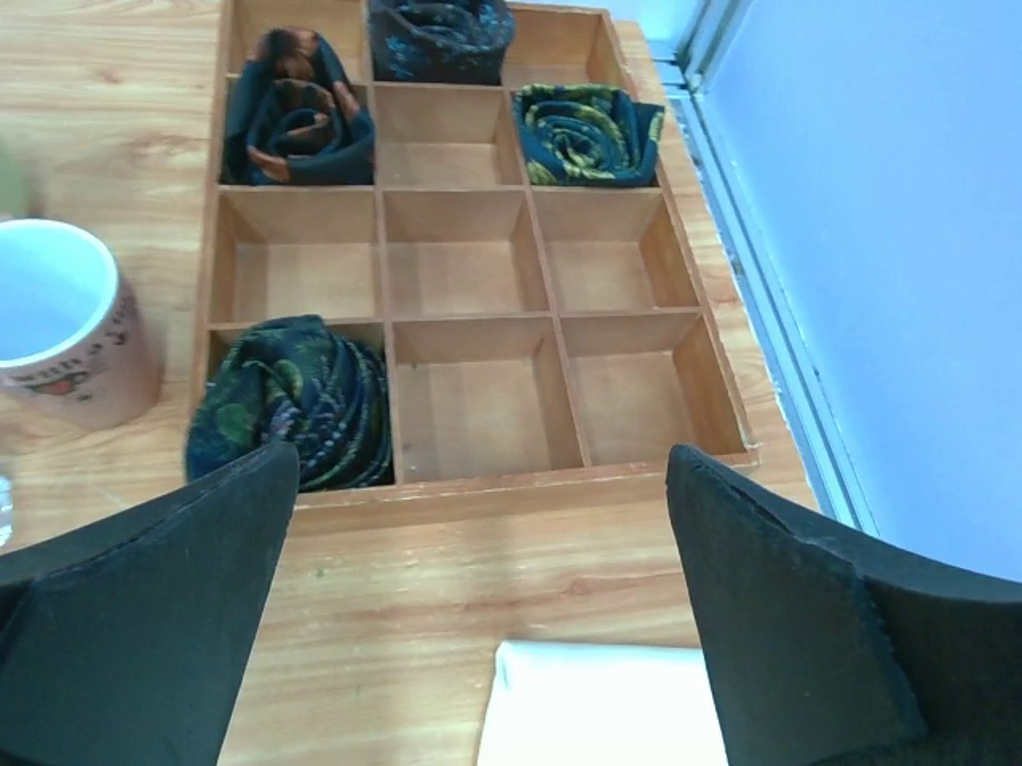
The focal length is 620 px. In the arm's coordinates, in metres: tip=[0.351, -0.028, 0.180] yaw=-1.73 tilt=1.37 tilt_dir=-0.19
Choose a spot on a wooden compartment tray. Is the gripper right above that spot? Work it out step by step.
Wooden compartment tray: pixel (543, 481)
Going straight down, the gripper lands at: (435, 589)
Error right in the image ≈ 0.042 m
Error up in the image ≈ 0.039 m
Image right, in the arm's axes = (cos(yaw), sin(yaw)) = (cos(-1.73), sin(-1.73)) = (-0.159, -0.987)
Image up, in the arm's axes = (-sin(yaw), cos(yaw)) = (0.987, -0.159)
Move = error right × image right + error up × image up = 0.042 × (-0.159, -0.987) + 0.039 × (0.987, -0.159) = (0.032, -0.048) m
New position = tip + move = (0.351, -0.028) + (0.032, -0.048) = (0.383, -0.076) m
Length of the move = √(0.032² + (-0.048)²) = 0.058 m
Lined up (within 0.02 m)? 0.058 ≥ 0.02, so no
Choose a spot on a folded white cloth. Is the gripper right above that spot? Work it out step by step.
Folded white cloth: pixel (599, 702)
Going straight down, the gripper lands at: (435, 589)
Error right in the image ≈ 0.074 m
Error up in the image ≈ -0.048 m
Image right, in the arm's axes = (cos(yaw), sin(yaw)) = (cos(-1.73), sin(-1.73)) = (-0.159, -0.987)
Image up, in the arm's axes = (-sin(yaw), cos(yaw)) = (0.987, -0.159)
Move = error right × image right + error up × image up = 0.074 × (-0.159, -0.987) + (-0.048) × (0.987, -0.159) = (-0.059, -0.065) m
New position = tip + move = (0.351, -0.028) + (-0.059, -0.065) = (0.292, -0.093) m
Length of the move = √((-0.059)² + (-0.065)²) = 0.088 m
Lined up (within 0.02 m)? 0.088 ≥ 0.02, so no
